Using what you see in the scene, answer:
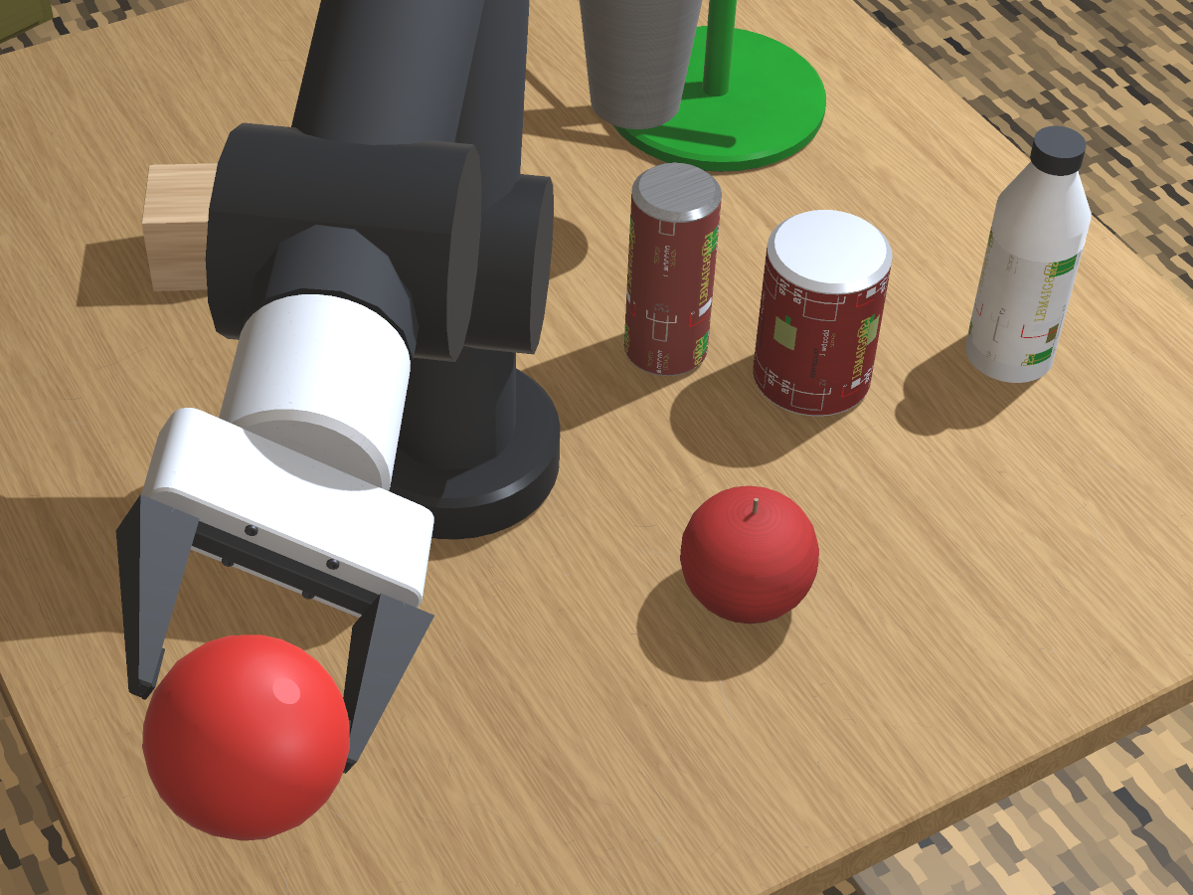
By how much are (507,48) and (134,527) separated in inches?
15.31

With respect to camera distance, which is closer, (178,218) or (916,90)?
(178,218)

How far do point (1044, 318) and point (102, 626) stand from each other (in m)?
0.587

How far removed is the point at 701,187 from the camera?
3.926 feet

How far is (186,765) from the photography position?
68.4 cm

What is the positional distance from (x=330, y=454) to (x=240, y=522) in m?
0.051

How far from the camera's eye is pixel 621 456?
123.0 centimetres

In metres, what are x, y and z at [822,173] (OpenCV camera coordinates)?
(0.158, -0.191, 1.421)

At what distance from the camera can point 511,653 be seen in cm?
112.6

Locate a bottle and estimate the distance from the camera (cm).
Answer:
(1031, 262), 121.0 cm

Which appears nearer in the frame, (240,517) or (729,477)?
(240,517)

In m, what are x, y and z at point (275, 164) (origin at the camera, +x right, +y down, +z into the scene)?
(-0.136, -0.120, 0.864)

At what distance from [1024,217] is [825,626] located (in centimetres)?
27.1

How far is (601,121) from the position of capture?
1454mm

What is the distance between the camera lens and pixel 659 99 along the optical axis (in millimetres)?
1266

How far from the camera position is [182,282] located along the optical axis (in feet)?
4.317

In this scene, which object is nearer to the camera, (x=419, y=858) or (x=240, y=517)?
(x=240, y=517)

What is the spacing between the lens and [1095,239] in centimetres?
138.0
